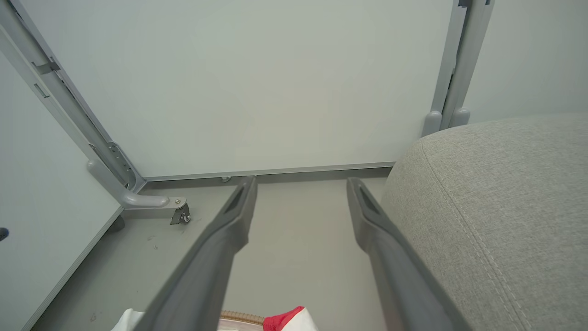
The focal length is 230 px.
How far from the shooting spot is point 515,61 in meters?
0.488

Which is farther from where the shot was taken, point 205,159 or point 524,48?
point 205,159

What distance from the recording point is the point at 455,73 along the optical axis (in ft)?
1.714

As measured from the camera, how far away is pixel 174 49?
1.735ft

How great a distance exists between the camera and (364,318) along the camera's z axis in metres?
0.449

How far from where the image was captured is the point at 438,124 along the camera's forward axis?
58.2cm

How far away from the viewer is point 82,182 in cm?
58.8

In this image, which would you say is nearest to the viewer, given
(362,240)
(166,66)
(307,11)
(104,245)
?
(362,240)

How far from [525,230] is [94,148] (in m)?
0.940

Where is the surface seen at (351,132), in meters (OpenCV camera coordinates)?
(0.161, -0.092, 0.634)

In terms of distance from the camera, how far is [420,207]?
283 mm

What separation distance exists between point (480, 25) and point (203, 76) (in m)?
0.636

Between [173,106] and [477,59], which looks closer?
[477,59]

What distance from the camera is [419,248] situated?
0.264 metres

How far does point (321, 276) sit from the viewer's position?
1.733 ft

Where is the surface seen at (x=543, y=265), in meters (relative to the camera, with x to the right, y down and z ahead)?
(0.198, 0.080, 0.167)

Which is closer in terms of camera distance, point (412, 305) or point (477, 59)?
point (412, 305)

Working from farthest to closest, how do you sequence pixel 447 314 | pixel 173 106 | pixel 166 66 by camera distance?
pixel 173 106 > pixel 166 66 > pixel 447 314

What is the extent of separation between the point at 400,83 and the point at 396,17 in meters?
0.144

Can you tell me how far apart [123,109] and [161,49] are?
0.785 feet

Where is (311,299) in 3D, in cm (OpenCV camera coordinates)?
(3.9, 29.5, 49.4)

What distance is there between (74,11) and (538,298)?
887 mm

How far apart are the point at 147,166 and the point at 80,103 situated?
0.261 m
